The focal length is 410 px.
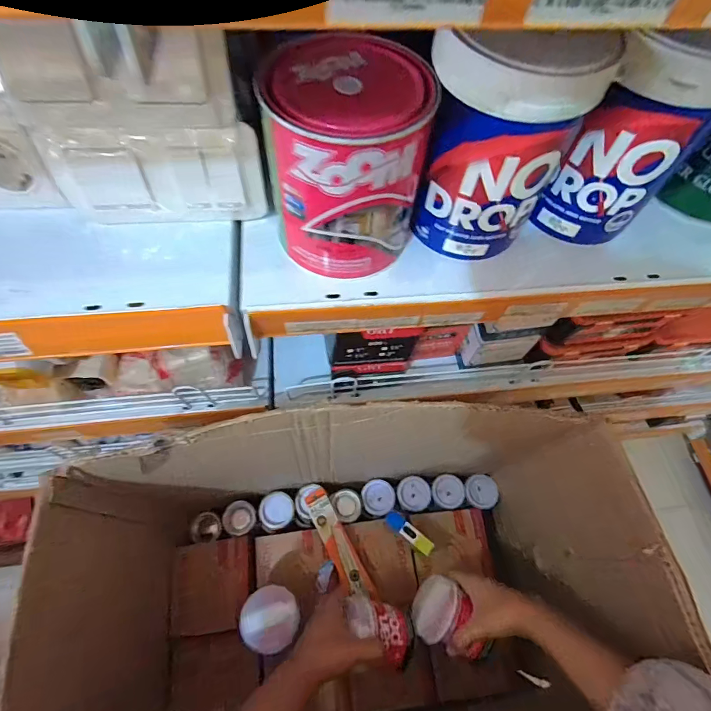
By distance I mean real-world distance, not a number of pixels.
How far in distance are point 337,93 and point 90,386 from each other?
43.5 cm

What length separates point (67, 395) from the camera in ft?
1.547

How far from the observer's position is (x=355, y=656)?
432 millimetres

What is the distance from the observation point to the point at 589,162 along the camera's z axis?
29.6cm

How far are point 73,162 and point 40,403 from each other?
1.001 feet

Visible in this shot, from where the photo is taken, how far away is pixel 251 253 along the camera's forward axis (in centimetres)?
33.6

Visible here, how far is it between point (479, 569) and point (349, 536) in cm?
20.7

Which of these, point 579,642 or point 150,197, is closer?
point 150,197

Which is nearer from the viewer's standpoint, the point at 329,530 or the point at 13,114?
the point at 13,114

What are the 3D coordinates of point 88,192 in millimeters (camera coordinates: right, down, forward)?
(-202, -124, 305)

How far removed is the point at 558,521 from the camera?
59.6cm

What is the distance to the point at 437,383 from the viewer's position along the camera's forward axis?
21.64 inches

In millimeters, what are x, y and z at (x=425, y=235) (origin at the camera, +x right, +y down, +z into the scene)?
(58, -99, 337)

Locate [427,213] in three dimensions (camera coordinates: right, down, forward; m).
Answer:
(0.057, -0.112, 0.318)

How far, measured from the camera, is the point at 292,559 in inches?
25.06

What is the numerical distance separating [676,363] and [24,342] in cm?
74.6

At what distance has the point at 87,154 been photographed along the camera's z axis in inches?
11.27

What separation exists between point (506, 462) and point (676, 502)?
1207 millimetres

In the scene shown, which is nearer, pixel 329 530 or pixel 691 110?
pixel 691 110

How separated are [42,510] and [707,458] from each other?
66.54 inches

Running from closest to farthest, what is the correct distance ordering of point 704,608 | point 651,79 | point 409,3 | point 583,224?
point 409,3 < point 651,79 < point 583,224 < point 704,608

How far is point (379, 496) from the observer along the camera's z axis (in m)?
0.691

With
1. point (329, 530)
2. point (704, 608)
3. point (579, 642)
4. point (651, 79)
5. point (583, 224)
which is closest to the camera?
point (651, 79)
